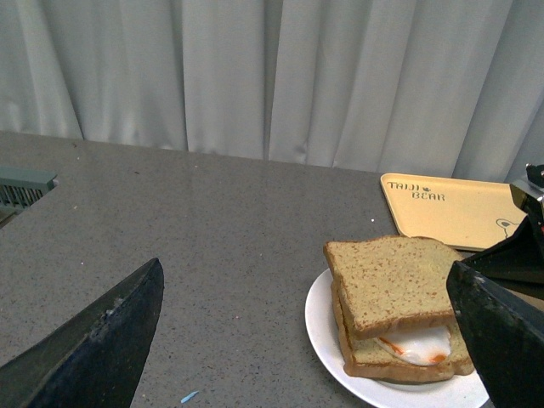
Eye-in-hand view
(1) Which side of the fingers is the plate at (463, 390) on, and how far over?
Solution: right 6.7 in
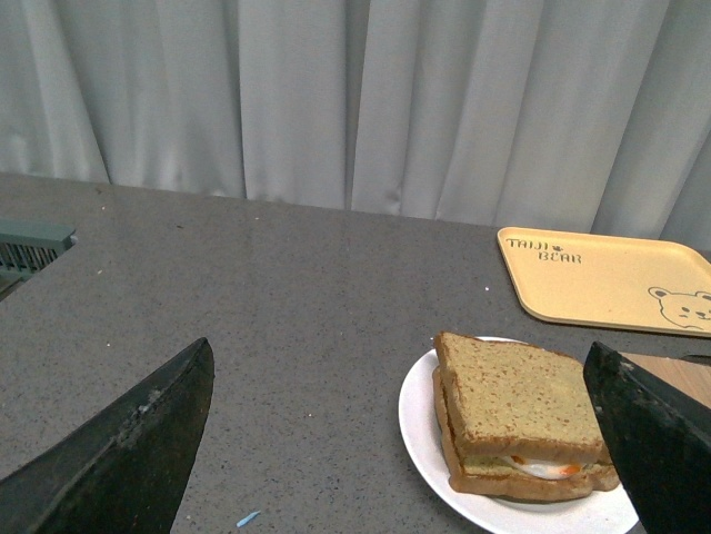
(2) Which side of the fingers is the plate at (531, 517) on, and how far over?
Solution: right 4.5 in
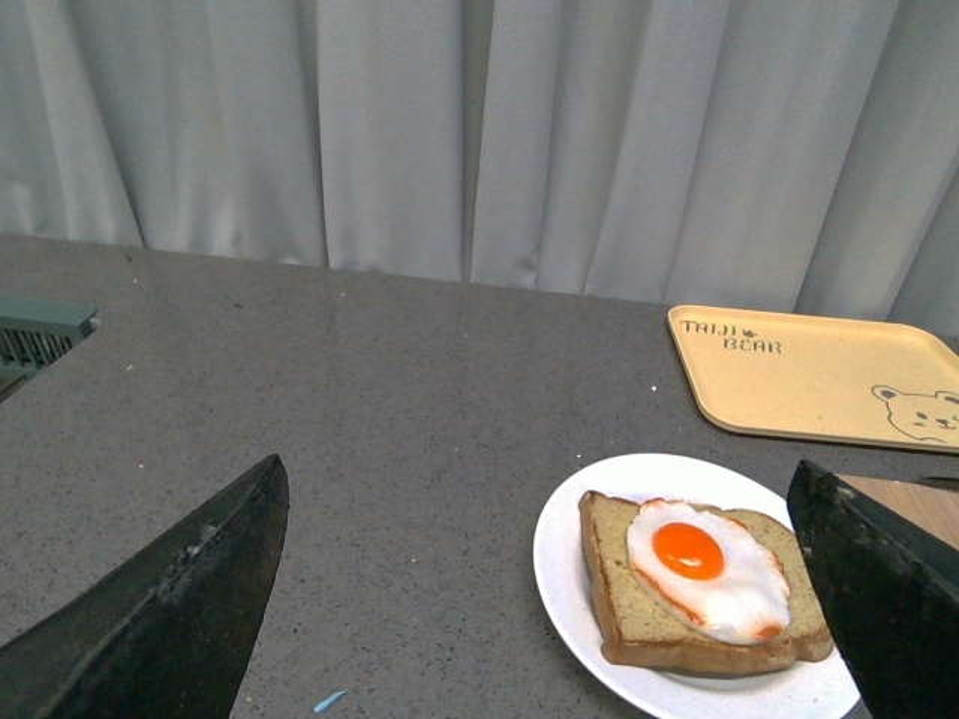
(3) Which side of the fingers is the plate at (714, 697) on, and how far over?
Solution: right 4.4 in
